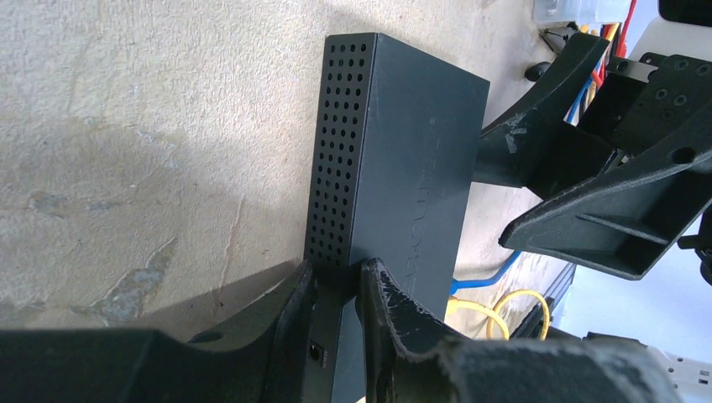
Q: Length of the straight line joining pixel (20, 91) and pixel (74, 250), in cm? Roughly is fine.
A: Around 4 centimetres.
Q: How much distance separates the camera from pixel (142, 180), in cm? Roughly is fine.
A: Close to 10 centimetres.
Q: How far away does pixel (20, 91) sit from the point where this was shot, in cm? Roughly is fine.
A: Maybe 8 centimetres.
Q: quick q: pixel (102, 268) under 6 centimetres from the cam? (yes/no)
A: no
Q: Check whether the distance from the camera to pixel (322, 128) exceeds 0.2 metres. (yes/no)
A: no
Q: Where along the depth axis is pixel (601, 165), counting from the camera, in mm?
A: 206 millimetres, roughly.
